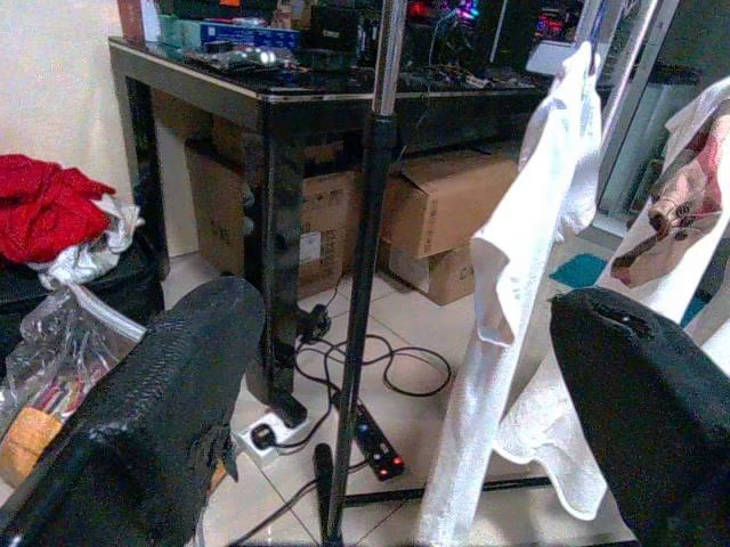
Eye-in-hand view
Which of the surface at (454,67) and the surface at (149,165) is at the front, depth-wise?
surface at (454,67)

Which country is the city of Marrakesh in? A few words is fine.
It's in Morocco

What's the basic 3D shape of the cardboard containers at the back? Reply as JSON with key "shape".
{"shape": "cuboid"}

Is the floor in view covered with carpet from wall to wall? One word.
No

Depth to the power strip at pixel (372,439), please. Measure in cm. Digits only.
101.9

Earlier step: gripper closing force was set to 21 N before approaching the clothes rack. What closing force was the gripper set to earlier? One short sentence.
The gripper closing force was set to 21 N.

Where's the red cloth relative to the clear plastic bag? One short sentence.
The red cloth is above and behind the clear plastic bag, on the left side.

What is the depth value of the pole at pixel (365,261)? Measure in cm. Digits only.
56.3

